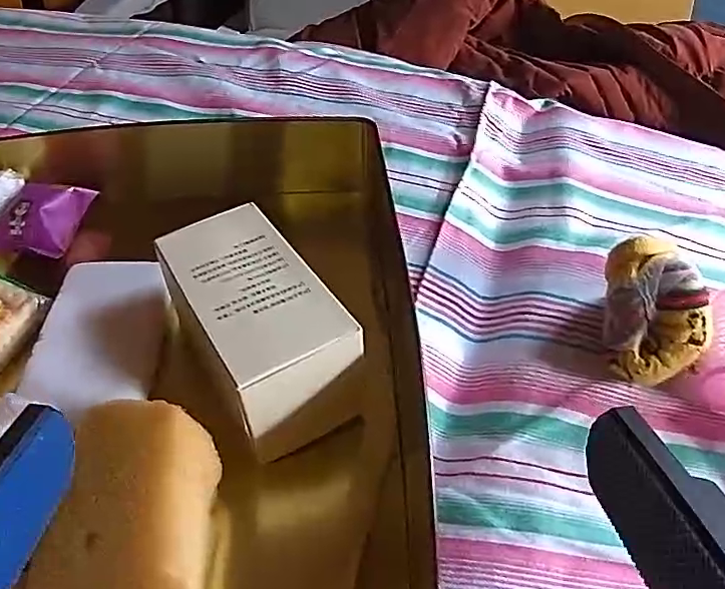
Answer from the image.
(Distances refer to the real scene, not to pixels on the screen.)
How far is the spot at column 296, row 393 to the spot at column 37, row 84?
My estimate is 16.9 inches.
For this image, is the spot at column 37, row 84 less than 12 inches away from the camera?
No
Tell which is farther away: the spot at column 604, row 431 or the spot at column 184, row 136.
The spot at column 184, row 136 is more distant.
